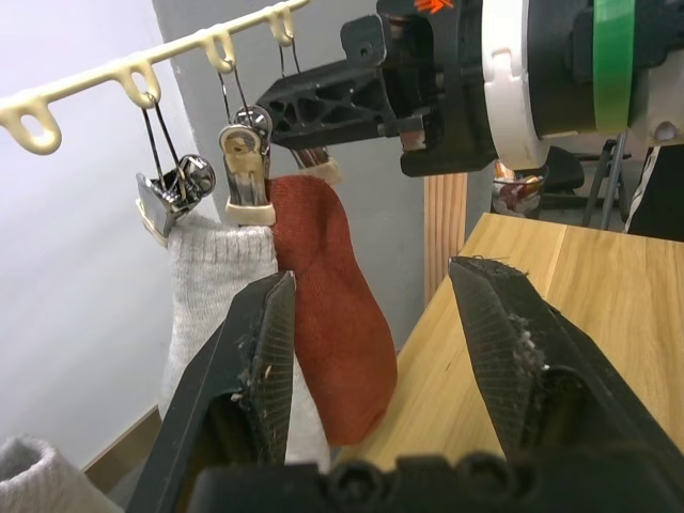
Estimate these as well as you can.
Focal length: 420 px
> Is the point at (33, 144) set back farther from the camera than the point at (661, 300)?
A) Yes
B) No
B) No
> Is the point at (468, 273) more distant from the camera than 20 cm?
A) Yes
B) No
B) No
> What depth would a depth sensor at the camera report for the point at (444, 223)?
A) 47 cm
B) 19 cm
C) 30 cm
A) 47 cm
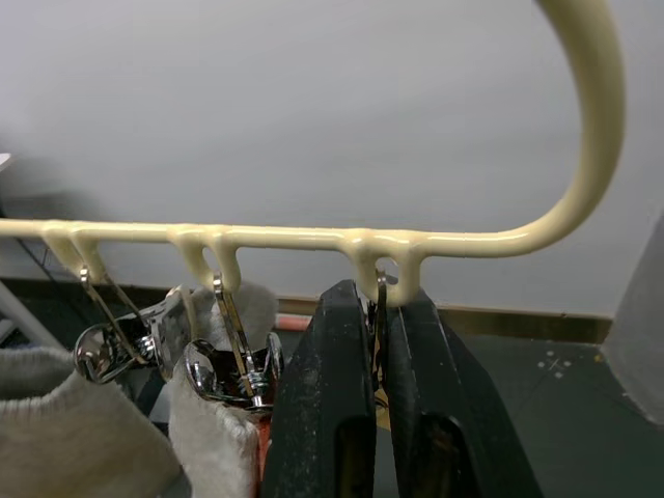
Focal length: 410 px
> Is the point at (506, 254) set back farther from the camera than the point at (651, 221)?
A) No
B) Yes
A) No
> Is the point at (302, 236) more distant from the camera than 5 cm?
A) Yes
B) No
A) Yes
> What depth would a depth sensor at the camera report for the point at (261, 388)?
A) 11 cm
B) 21 cm
A) 11 cm
